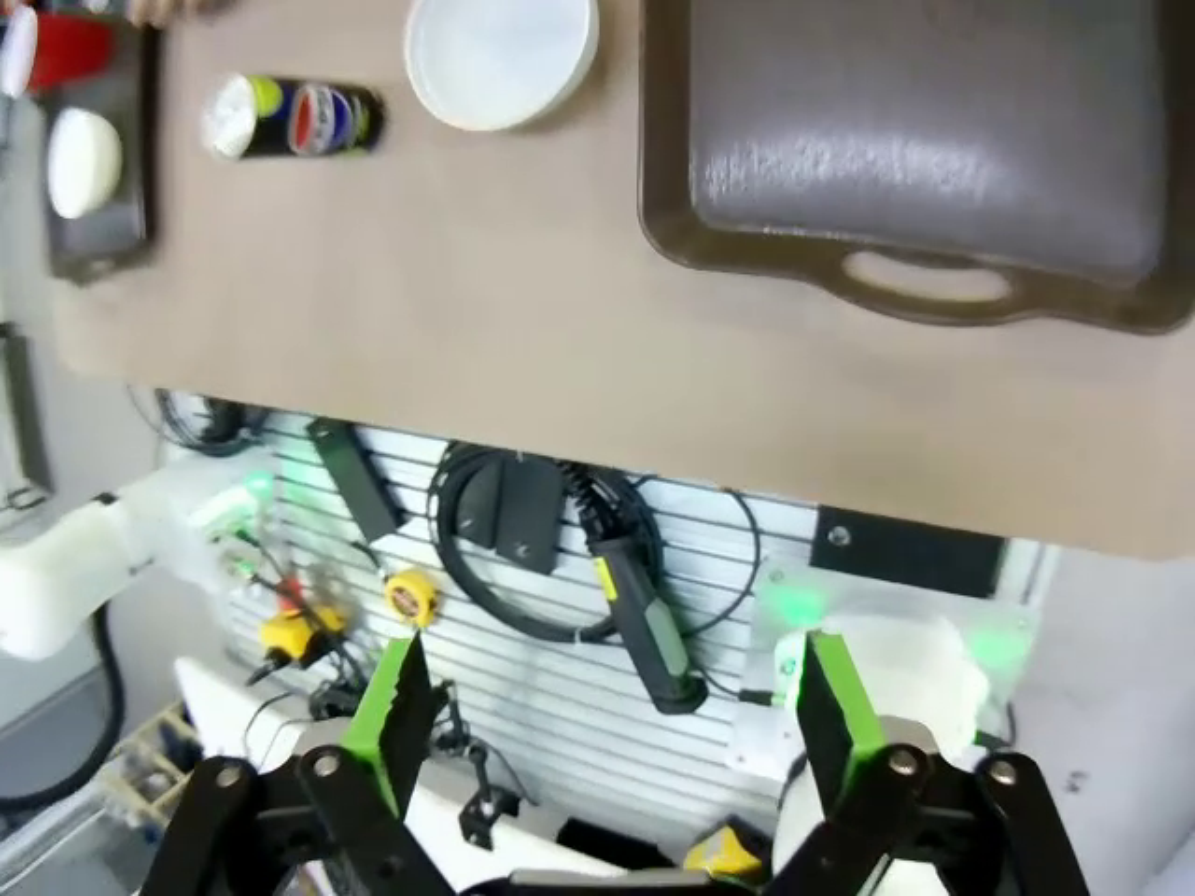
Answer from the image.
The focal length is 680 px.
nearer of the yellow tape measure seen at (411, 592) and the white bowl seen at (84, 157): the white bowl
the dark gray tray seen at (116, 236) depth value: 57 cm
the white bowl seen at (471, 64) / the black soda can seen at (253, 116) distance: 13 cm
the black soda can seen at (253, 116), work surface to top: 12 cm
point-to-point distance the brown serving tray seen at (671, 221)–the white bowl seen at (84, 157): 58 cm
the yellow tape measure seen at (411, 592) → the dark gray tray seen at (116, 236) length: 52 cm
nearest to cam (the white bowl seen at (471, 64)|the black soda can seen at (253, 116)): the black soda can
